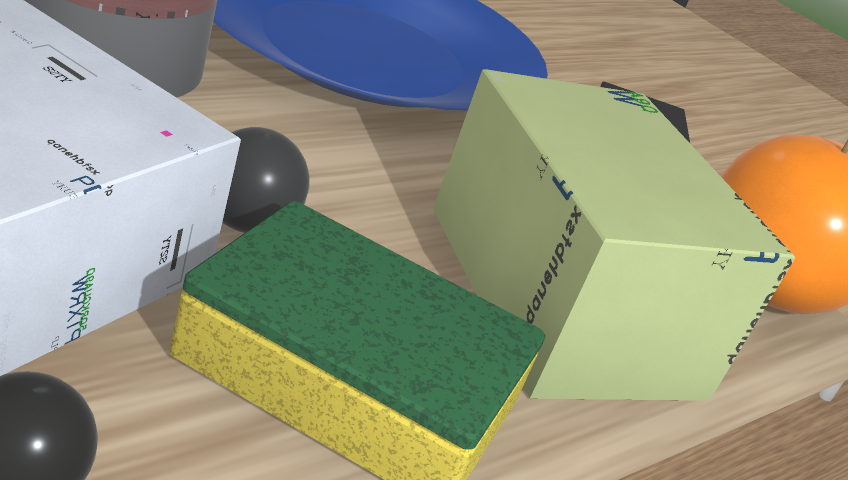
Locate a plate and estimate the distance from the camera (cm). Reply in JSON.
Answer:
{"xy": [385, 46], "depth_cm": 56.5}

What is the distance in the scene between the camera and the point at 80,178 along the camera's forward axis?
0.282 m

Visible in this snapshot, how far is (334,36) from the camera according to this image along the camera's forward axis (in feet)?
1.822

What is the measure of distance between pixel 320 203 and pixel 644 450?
16.2 centimetres

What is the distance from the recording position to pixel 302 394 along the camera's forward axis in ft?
0.978

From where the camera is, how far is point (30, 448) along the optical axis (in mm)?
235

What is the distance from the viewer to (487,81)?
39.9 centimetres

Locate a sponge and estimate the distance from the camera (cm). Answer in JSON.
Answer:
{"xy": [355, 345], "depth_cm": 29.6}

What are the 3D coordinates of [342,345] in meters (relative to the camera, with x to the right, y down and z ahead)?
(-0.024, 0.031, 0.294)

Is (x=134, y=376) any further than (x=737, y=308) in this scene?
No

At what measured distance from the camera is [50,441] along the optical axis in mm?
238

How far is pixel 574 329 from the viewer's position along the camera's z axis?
33.6 cm

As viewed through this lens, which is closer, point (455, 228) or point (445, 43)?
point (455, 228)

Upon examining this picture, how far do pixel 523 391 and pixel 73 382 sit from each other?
0.149 meters

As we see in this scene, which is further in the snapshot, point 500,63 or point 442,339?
point 500,63

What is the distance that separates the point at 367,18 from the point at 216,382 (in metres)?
0.329

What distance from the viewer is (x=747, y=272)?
1.129 feet

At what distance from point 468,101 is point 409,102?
5.2cm

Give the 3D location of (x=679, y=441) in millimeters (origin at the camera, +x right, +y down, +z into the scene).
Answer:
(90, 71, 357)
